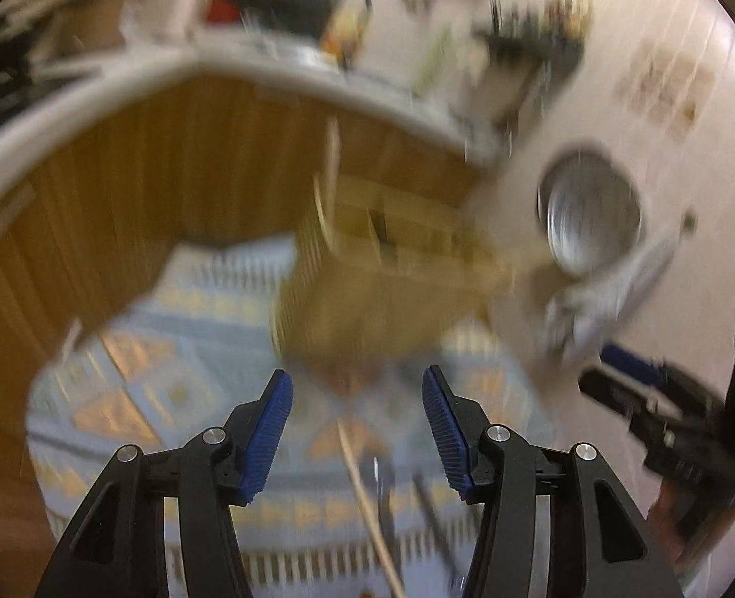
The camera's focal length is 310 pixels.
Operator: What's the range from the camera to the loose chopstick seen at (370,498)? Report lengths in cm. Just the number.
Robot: 23.4
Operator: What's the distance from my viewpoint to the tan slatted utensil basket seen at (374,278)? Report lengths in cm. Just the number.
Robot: 21.2
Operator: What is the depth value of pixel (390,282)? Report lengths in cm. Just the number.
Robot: 21.9
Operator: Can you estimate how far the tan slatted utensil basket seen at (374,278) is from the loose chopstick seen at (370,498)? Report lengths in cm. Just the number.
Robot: 19.2
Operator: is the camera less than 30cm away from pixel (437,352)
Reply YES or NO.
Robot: NO
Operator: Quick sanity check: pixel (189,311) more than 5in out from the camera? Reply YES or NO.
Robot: YES
